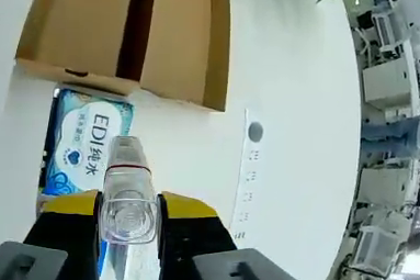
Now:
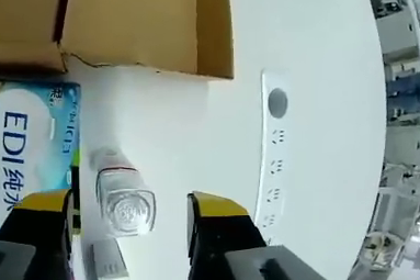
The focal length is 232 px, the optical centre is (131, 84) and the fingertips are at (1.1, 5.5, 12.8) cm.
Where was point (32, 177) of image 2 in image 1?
[107, 153]
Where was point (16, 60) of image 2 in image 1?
[106, 86]
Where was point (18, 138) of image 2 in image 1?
[101, 130]
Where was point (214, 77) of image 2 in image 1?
[212, 109]
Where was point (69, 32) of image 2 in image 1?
[145, 76]
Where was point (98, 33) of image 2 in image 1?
[154, 76]
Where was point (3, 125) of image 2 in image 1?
[93, 122]
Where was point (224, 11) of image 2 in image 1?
[225, 65]
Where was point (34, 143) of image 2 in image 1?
[110, 134]
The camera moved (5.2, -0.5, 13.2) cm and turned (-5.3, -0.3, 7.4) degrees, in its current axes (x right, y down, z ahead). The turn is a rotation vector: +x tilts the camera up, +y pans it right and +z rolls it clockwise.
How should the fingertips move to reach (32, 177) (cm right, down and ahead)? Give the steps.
Same point in image 1: (107, 153)
Lens distortion: too large to triangulate
Estimated depth ≈ 14.5 cm
Right of the camera ≈ -7.1 cm
Down from the camera ≈ 6.6 cm
Offset = (right, down, depth) - fingertips = (-7.1, 6.6, 14.5) - (1.1, 5.5, 12.8) = (-8.2, 1.1, 1.7) cm
Between the fingers? no
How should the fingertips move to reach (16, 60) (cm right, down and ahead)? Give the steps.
Same point in image 1: (106, 86)
Lens distortion: too large to triangulate
Estimated depth ≈ 16.5 cm
Right of the camera ≈ -9.0 cm
Down from the camera ≈ -1.9 cm
Offset = (right, down, depth) - fingertips = (-9.0, -1.9, 16.5) - (1.1, 5.5, 12.8) = (-10.1, -7.4, 3.7) cm
Between the fingers? no
